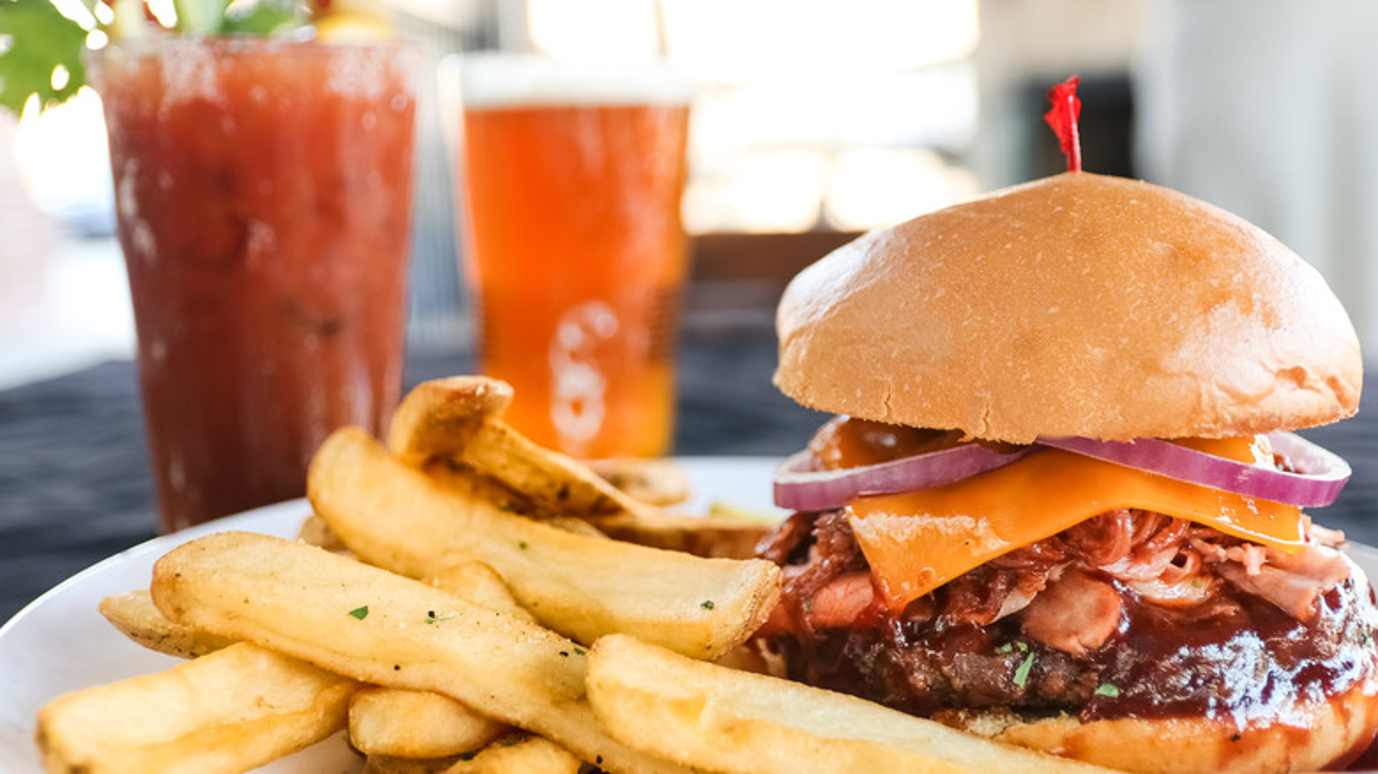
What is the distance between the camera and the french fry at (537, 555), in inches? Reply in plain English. The camera sees the french fry at (537, 555) at a depth of 13.5 inches.
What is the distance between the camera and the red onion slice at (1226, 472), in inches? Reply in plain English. The camera sees the red onion slice at (1226, 472) at a depth of 12.7 inches.
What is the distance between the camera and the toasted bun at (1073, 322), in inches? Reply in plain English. The camera sees the toasted bun at (1073, 322) at a depth of 12.5 inches.
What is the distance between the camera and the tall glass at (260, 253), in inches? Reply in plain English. The camera sees the tall glass at (260, 253) at a depth of 17.8 inches.
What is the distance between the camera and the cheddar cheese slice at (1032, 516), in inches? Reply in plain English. The camera sees the cheddar cheese slice at (1032, 516) at a depth of 12.7 inches.
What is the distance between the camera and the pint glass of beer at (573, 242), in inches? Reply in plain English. The camera sees the pint glass of beer at (573, 242) at a depth of 21.7 inches.
